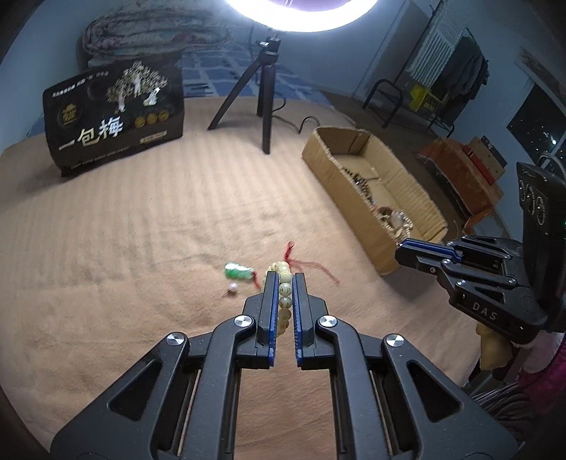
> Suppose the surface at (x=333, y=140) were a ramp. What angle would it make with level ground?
83°.
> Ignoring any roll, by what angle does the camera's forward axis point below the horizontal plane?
52°.
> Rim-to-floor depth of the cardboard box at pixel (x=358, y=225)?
57 mm.
